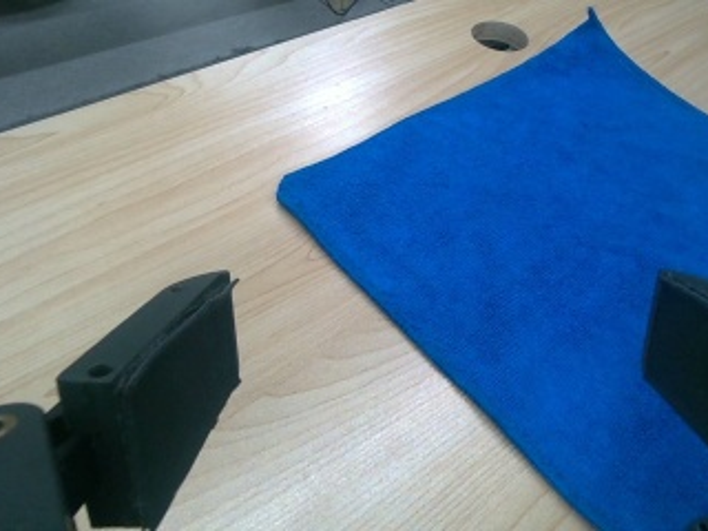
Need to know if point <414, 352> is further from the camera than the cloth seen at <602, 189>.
No
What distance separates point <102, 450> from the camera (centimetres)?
6.5
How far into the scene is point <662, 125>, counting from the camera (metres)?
0.331
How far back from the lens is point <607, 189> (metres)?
0.289
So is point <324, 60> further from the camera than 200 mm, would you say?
Yes
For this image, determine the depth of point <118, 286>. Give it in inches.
9.4
